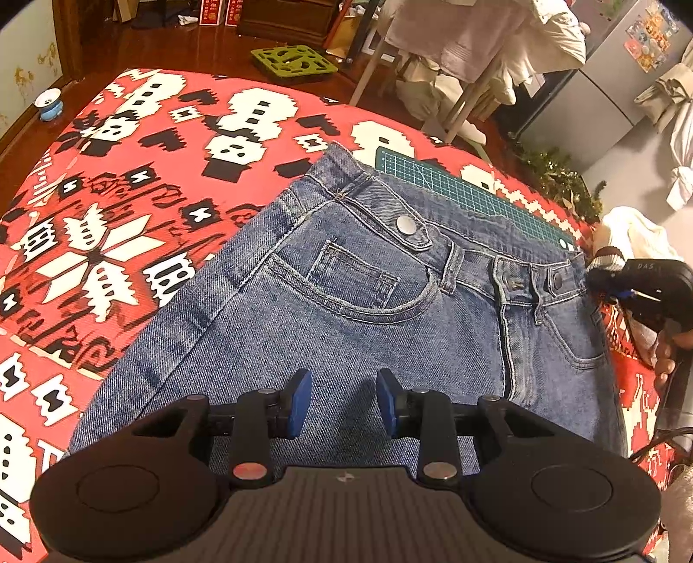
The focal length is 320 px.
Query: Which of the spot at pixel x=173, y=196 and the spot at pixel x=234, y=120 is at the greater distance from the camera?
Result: spot at pixel x=234, y=120
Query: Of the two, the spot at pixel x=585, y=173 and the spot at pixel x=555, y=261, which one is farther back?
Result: spot at pixel x=585, y=173
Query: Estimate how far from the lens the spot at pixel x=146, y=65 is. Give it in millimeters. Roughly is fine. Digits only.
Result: 939
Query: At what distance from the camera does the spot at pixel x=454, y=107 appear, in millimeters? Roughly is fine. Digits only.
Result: 1106
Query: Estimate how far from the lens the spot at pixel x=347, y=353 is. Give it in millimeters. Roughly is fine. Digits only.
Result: 186
